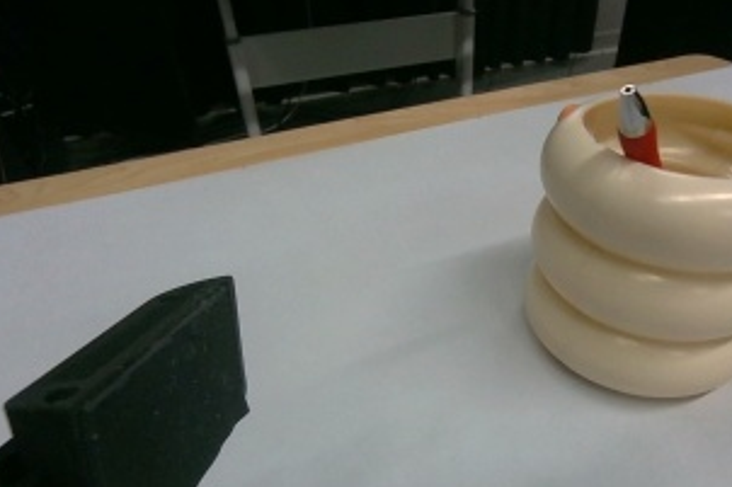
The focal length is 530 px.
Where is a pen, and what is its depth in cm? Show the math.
Position in the image: (636, 129)
Edges: (629, 85), (641, 161)
Span in pixels = √((641 − 629)² + (161 − 85)²) = 77 px
Physical span ≈ 2.5 cm
Depth = focal length × physical span / span in pixels = 530 × 2.5 / 77 = 17.2 cm
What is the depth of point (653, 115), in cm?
23.1
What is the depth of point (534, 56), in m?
2.385
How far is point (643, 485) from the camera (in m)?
0.190
